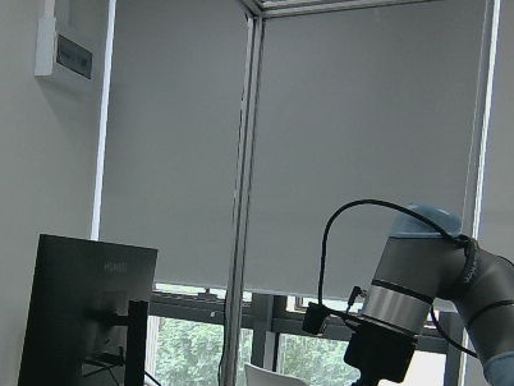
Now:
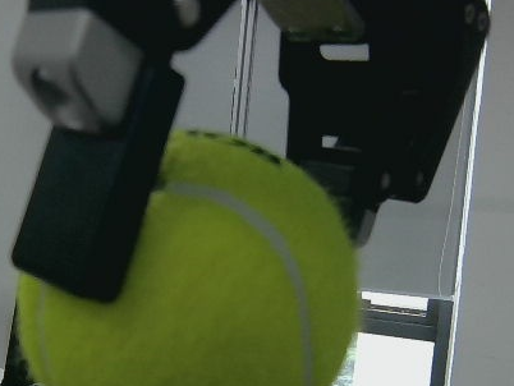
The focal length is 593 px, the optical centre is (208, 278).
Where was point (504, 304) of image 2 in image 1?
out of view
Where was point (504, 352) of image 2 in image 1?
out of view
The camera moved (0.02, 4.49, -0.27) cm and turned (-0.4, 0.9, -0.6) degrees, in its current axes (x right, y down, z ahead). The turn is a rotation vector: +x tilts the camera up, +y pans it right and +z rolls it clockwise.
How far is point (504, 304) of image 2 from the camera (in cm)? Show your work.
Same point in image 1: out of view, so can't triangulate
Depth ≈ 227.3 cm
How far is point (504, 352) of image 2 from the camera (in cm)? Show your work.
Same point in image 1: out of view, so can't triangulate
Depth ≈ 227.3 cm
